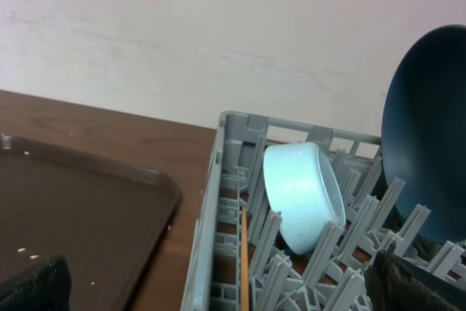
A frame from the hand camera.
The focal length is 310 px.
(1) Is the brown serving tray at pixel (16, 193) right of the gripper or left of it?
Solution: Left
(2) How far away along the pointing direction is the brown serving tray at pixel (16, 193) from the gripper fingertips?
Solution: 23.9 centimetres
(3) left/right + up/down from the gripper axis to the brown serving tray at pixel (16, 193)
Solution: 23.4 centimetres left, 10.4 centimetres down
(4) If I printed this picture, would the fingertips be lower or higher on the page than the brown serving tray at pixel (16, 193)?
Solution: Lower
